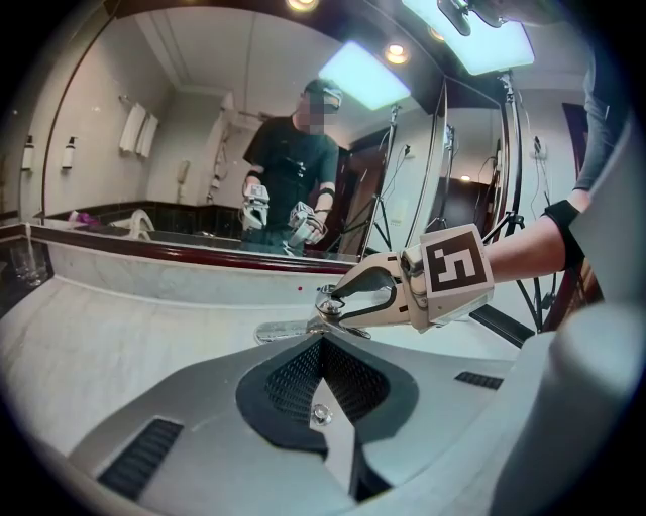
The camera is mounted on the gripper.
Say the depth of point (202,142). I'd say 1035 millimeters.
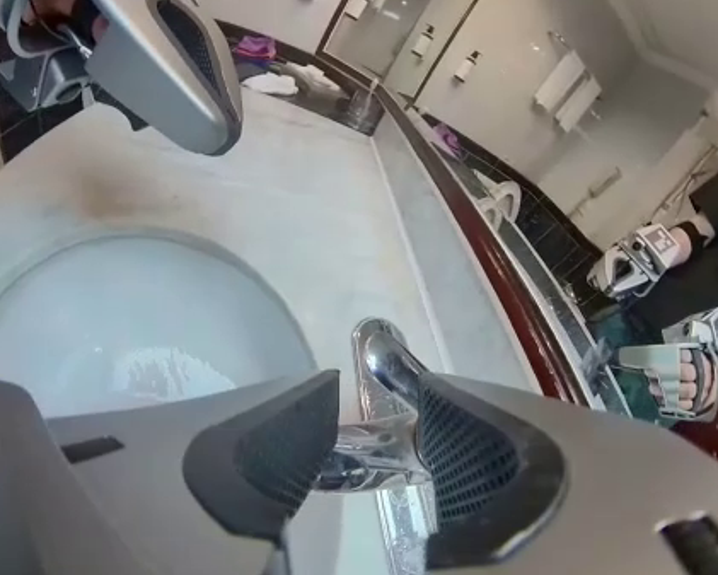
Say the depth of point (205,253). I'd say 251 millimeters.
